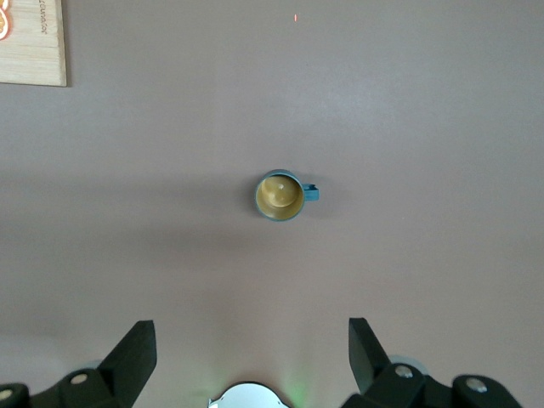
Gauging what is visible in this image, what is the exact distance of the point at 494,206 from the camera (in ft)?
2.030

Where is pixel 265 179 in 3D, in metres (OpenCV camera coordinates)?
(-0.016, -0.048, 0.626)

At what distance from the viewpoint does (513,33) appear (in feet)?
1.835

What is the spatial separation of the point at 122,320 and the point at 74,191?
290mm

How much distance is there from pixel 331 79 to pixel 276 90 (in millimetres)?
99

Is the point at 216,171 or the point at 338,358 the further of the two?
the point at 338,358

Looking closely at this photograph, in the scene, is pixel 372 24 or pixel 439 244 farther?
pixel 439 244

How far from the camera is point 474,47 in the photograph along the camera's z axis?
56.7 cm

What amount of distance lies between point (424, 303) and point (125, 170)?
652 millimetres

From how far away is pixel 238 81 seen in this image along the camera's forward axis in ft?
1.959

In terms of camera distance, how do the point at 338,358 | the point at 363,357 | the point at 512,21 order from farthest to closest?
the point at 338,358
the point at 512,21
the point at 363,357

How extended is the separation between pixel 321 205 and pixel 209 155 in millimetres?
235

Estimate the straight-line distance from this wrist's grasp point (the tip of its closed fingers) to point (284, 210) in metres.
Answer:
0.461

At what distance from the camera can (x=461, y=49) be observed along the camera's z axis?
22.37 inches

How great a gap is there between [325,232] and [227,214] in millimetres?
195

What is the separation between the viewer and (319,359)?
69.9 centimetres

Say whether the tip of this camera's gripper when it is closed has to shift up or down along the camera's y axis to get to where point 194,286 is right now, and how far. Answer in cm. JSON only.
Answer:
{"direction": "down", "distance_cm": 10.7}

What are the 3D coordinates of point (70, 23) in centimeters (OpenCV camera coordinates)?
(-37.0, -33.0, 59.1)

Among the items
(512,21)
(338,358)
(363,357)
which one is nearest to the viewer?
(363,357)

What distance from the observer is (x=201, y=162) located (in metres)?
0.629

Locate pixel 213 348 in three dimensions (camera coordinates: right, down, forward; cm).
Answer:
(-13.0, 30.8, 70.6)

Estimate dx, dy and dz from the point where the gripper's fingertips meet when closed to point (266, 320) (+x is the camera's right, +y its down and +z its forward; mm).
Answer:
(-5, 180, 523)

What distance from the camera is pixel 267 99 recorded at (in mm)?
601

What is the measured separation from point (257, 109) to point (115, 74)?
0.896ft

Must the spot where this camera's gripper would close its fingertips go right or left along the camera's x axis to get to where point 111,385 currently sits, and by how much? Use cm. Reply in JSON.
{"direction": "left", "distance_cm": 4.5}

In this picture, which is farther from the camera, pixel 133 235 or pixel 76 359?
pixel 76 359

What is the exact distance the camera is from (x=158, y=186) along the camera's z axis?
25.27 inches
